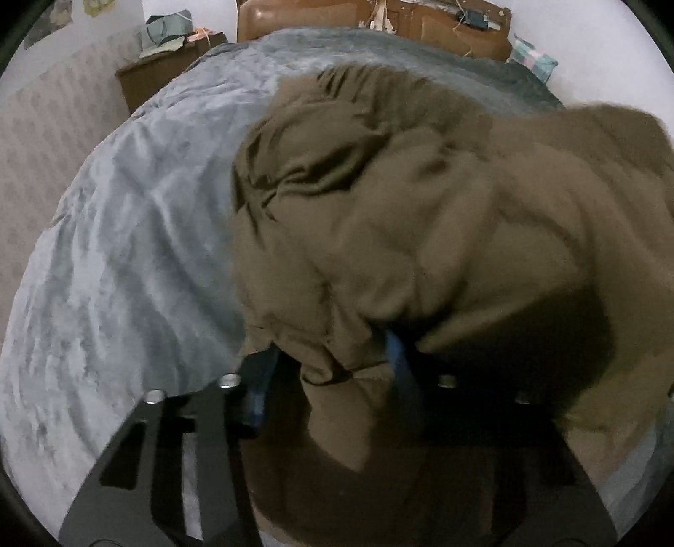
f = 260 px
Which lies at the greater depth: pixel <380, 331> or pixel <494, 102>? Answer: pixel <494, 102>
I'd like the distance from the camera to pixel <168, 361>. Answer: approximately 0.14 metres
Estimate depth: pixel <265, 57>. Answer: approximately 0.57 metres
Distance between pixel <494, 102> and pixel <320, 307> please Answer: approximately 0.76 metres
Calculate the distance from pixel <380, 331> to pixel <303, 55>. Answer: approximately 0.87 metres
how about pixel <303, 55>, is it farther than 1 metre from the camera Answer: no
